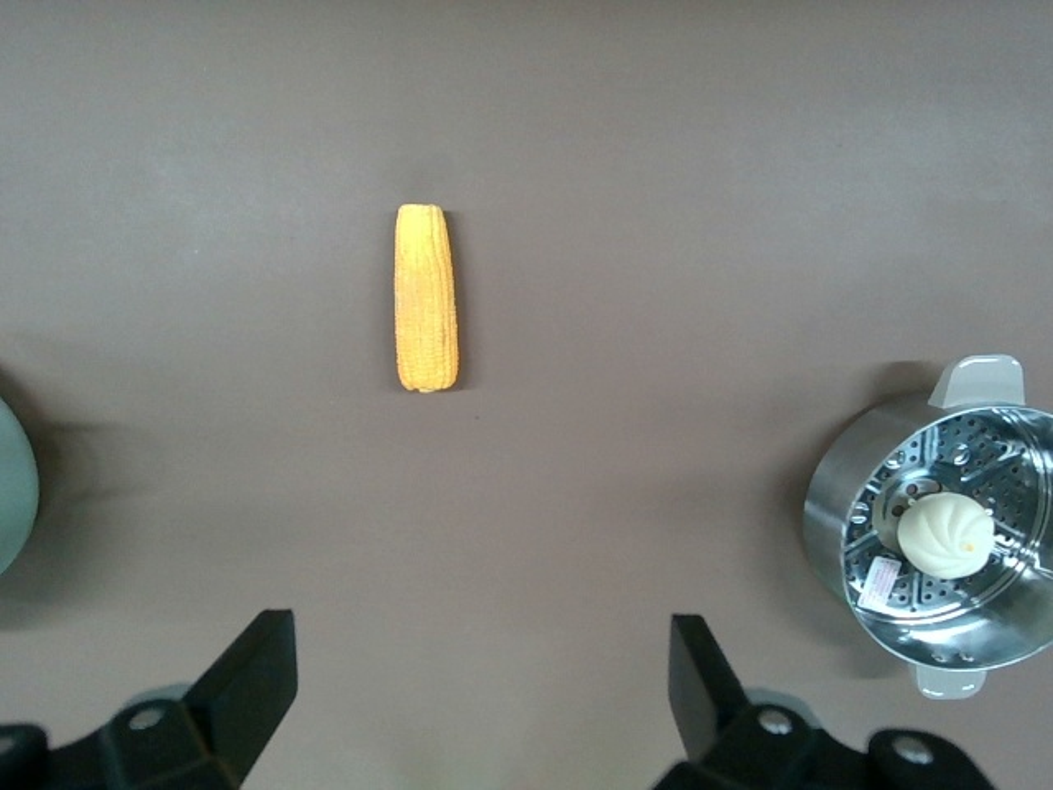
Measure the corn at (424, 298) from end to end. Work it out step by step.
Actual span ≈ 15.3 cm
Opposite edges: (419, 204), (429, 391)
Span in pixels = √((429 − 419)² + (391 − 204)²) = 187 px
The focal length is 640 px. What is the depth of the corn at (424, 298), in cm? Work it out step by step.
Depth = focal length × actual span ÷ span in pixels = 640 × 15.3 ÷ 187 = 52.4 cm
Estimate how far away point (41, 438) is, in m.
0.579
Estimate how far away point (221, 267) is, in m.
0.553
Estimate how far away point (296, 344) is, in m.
0.567
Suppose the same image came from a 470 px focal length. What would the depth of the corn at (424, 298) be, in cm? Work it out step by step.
Depth = focal length × actual span ÷ span in pixels = 470 × 15.3 ÷ 187 = 38.5 cm
